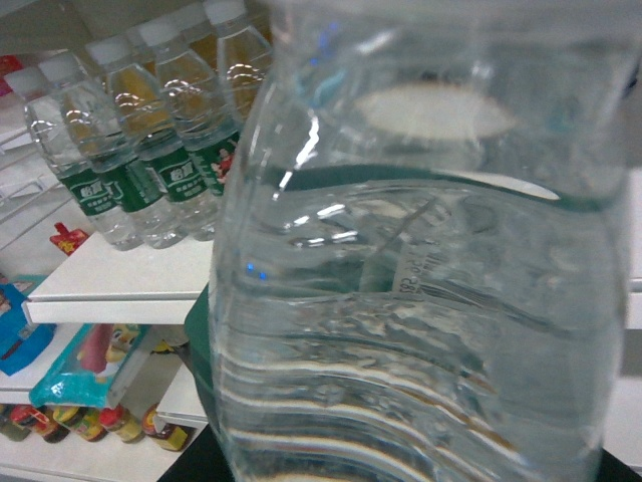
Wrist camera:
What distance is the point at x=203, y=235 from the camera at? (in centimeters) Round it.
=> About 48 centimeters.
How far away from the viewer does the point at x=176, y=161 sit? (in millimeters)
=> About 416 millimeters.
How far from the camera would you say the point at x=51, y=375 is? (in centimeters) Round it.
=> About 73 centimeters.
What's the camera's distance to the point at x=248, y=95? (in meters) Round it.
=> About 0.35 meters.
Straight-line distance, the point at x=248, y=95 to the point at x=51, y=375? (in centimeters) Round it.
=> About 69 centimeters.
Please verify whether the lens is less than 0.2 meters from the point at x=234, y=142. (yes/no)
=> No.
